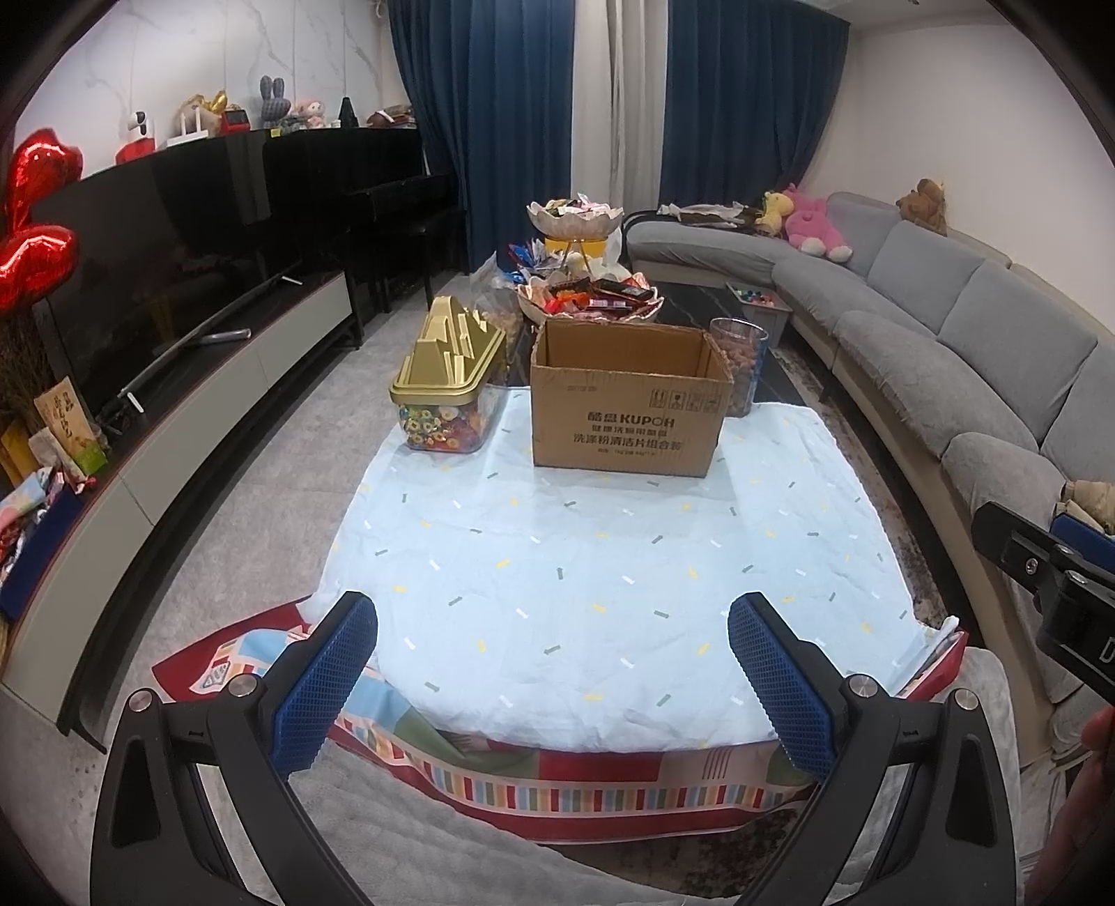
**The open cardboard box at column 628, row 401 — how wide is it in reality? Use metres.**
0.231

**Length of the straight line joining the striped red cloth at column 558, row 781 and the gold lid at column 450, row 391? Use metres.**
0.475

**Nearer to camera: the striped red cloth at column 558, row 781, or the gold lid at column 450, row 391?**
striped red cloth

**How much distance separates the camera from the light blue cloth at column 600, row 579? Use metres.**
0.434

**Need depth of the open cardboard box at column 628, row 401 from the camera. Use metres.**
0.477

